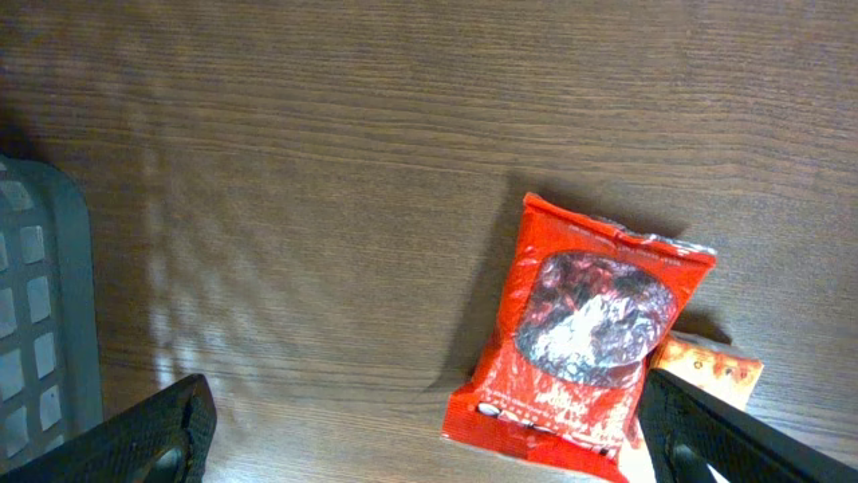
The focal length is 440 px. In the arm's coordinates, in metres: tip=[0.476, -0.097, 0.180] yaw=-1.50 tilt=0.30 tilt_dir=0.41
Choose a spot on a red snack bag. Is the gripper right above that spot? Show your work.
Red snack bag: at (603, 281)
Going straight down, the gripper lands at: (459, 244)
Offset right in the image ≈ 0.082 m
Offset up in the image ≈ -0.013 m
Image right, in the arm's axes = (cos(yaw), sin(yaw)) = (cos(-1.50), sin(-1.50)) = (0.071, -0.997)
Image up, in the arm's axes = (-sin(yaw), cos(yaw)) = (0.997, 0.071)
Move = offset right × image right + offset up × image up = 0.082 × (0.071, -0.997) + (-0.013) × (0.997, 0.071) = (-0.007, -0.083) m
New position = tip + move = (0.476, -0.097) + (-0.007, -0.083) = (0.469, -0.180) m
Length of the move = √((-0.007)² + (-0.083)²) = 0.083 m
Lined up (within 0.02 m)? 0.083 ≥ 0.02, so no
